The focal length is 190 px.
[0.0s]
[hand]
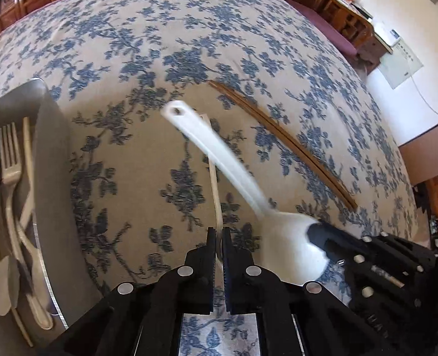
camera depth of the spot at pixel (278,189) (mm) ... 162
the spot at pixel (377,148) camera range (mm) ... 246
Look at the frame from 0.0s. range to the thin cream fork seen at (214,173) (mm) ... 150
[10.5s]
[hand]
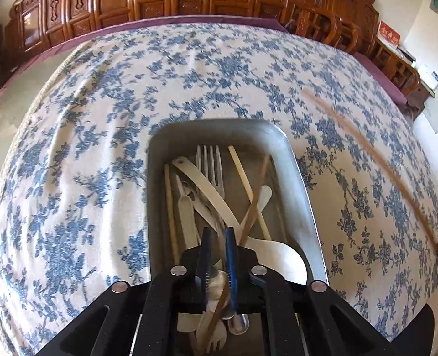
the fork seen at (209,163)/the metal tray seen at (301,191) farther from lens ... fork
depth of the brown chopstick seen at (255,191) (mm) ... 183
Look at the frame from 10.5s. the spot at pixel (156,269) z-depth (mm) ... 117
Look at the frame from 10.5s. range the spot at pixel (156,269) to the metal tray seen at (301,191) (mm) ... 125
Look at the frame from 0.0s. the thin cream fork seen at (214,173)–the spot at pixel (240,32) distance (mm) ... 244
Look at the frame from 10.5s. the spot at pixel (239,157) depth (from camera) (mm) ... 205
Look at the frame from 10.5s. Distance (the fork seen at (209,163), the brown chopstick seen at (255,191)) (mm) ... 53
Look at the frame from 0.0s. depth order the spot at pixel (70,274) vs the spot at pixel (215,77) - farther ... spot at pixel (215,77)
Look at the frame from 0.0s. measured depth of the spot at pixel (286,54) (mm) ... 247
